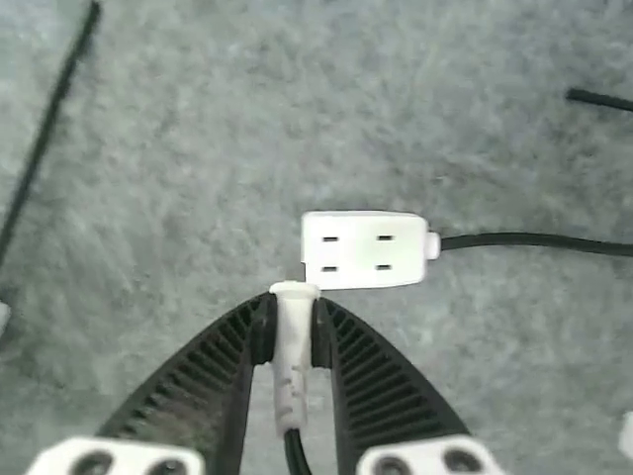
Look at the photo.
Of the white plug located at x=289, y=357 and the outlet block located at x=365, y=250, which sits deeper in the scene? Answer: The outlet block.
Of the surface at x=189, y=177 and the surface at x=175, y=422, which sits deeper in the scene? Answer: The surface at x=189, y=177.
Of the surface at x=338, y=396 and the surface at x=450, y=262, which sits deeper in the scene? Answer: The surface at x=450, y=262.
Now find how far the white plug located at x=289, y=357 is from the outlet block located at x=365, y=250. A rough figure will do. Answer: ~7 cm.
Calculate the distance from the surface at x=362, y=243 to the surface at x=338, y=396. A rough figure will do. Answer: ~9 cm.
